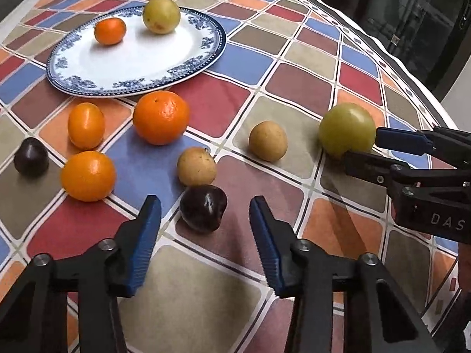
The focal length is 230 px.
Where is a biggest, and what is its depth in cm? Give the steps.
Position in the image: (161, 117)
Edges: (133, 110), (187, 125)
Apparent span = sqrt((187 - 133)^2 + (125 - 110)^2) = 56 px
Actual span ≈ 3.8 cm
Depth = focal length * actual span / apparent span = 230 * 3.8 / 56 = 15.6 cm
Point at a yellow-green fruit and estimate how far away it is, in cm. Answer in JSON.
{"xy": [161, 14], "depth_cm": 24.0}
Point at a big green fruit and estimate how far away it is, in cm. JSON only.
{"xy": [346, 129], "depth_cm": 14.5}
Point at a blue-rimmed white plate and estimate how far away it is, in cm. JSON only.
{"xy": [102, 74], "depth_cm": 21.3}
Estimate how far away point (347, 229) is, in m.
0.133
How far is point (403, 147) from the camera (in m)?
0.141
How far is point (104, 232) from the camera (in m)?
0.127
